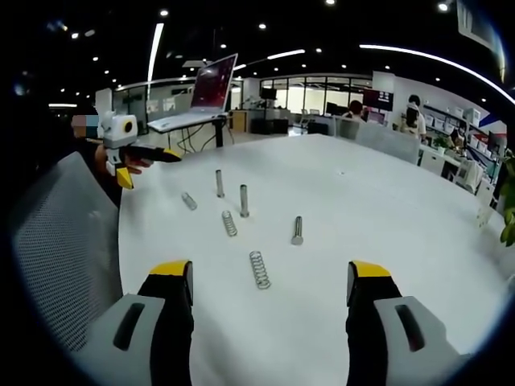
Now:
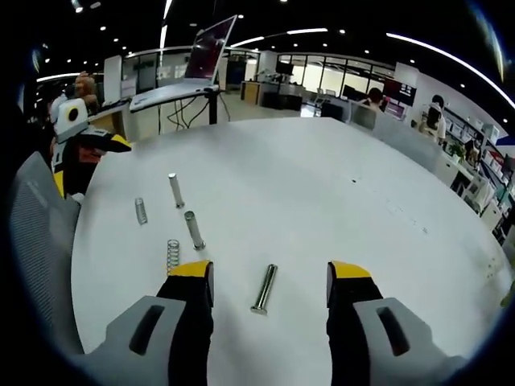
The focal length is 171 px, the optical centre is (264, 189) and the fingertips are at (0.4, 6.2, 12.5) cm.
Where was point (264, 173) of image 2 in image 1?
[276, 174]
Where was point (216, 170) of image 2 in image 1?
[239, 175]
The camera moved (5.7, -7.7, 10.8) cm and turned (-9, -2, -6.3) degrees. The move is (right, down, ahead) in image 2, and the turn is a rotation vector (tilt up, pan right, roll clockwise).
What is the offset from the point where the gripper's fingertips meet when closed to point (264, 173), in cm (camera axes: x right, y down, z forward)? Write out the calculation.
Match in image 1: (276, 174)
Lens distortion: small
With the camera's turn undone = (276, 174) rotated by (9, 2, 6.3) degrees = (286, 148)
Parallax in y = 148 - 173 = -25 px
Pixels from centre = 148 - 189 = -41 px
Depth = (focal length · move down - pixels from centre · move ahead) / parallax = (171 · (-7.7) - (-41) · 10.8) / (-25) = (-1316.7 - (-442.8)) / (-25) = -873.9 / (-25) = 35.0 cm
Right of the camera = (x - centre x) · depth / focal length = (264 - 264) · 35.0 / 171 = 0.0 cm
Down from the camera = (y - centre y) · depth / focal length = (173 - 189) · 35.0 / 171 = -3.3 cm
From the fingertips = (right, down, depth) - fingertips = (0.0, -3.3, 35.0) - (0.4, 6.2, 12.5) = (-0.4, -9.5, 22.5) cm
Would the fingertips close on that exact spot? no
